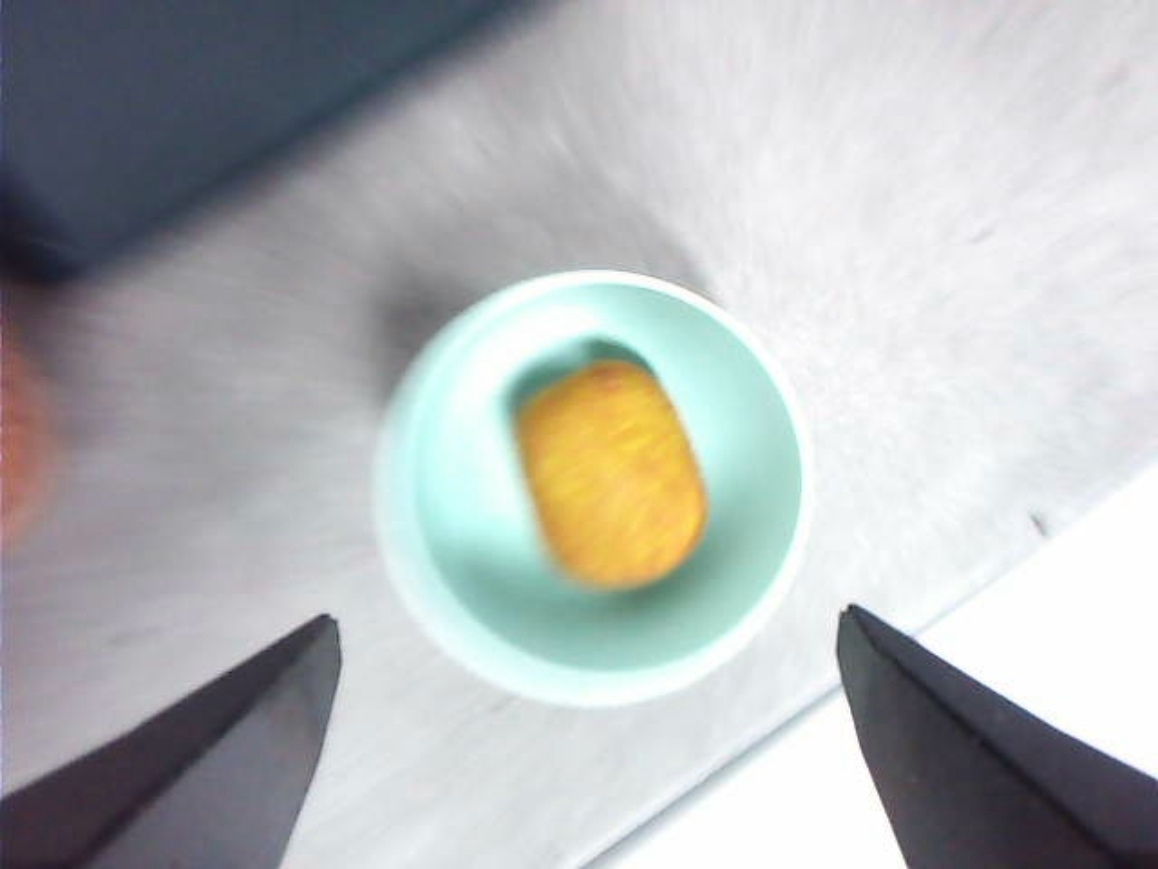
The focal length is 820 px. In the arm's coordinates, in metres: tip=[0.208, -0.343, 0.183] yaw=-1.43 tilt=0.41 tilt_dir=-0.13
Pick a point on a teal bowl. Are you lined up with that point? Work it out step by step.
Teal bowl: at (473, 569)
Where the gripper would land: (548, 547)
Offset right in the picture ≈ -0.024 m
Offset up in the picture ≈ -0.009 m
Picture right, in the arm's axes = (cos(yaw), sin(yaw)) = (cos(-1.43), sin(-1.43)) = (0.140, -0.990)
Picture up, in the arm's axes = (-sin(yaw), cos(yaw)) = (0.990, 0.140)
Move = offset right · picture right + offset up · picture up = -0.024 · (0.140, -0.990) + (-0.009) · (0.990, 0.140) = (-0.012, 0.022) m
Target = tip + move = (0.208, -0.343) + (-0.012, 0.022) = (0.196, -0.321) m
Distance to move = √((-0.012)² + 0.022²) = 0.025 m
Lined up (within 0.02 m)? 0.025 ≥ 0.02, so no
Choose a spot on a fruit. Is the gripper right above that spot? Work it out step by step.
Fruit: at (608, 462)
Where the gripper would land: (548, 547)
Offset right in the picture ≈ 0.017 m
Offset up in the picture ≈ 0.026 m
Picture right, in the arm's axes = (cos(yaw), sin(yaw)) = (cos(-1.43), sin(-1.43)) = (0.140, -0.990)
Picture up, in the arm's axes = (-sin(yaw), cos(yaw)) = (0.990, 0.140)
Move = offset right · picture right + offset up · picture up = 0.017 · (0.140, -0.990) + 0.026 · (0.990, 0.140) = (0.028, -0.013) m
Target = tip + move = (0.208, -0.343) + (0.028, -0.013) = (0.236, -0.356) m
Distance to move = √(0.028² + (-0.013)²) = 0.031 m
Lined up (within 0.02 m)? 0.031 ≥ 0.02, so no
